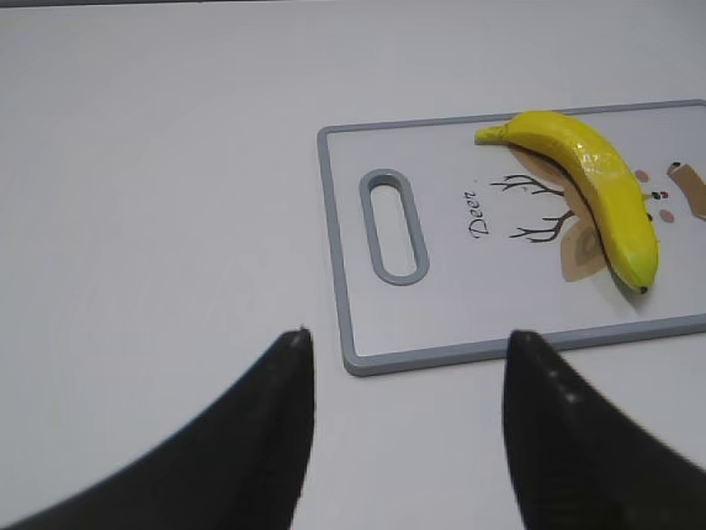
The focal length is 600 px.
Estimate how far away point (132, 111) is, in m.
0.52
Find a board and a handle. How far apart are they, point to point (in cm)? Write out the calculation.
Board: at (499, 231), depth ≈ 44.3 cm
Handle: at (376, 178), depth ≈ 47.5 cm
Difference across the image ≈ 10.0 cm
Depth difference = 47.5 - 44.3 = 3.2 cm
Total distance = √(difference across the image² + depth difference²) = √(10.0² + 3.2²) = 10.5 cm
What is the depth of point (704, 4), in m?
0.67
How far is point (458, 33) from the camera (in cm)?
61.8
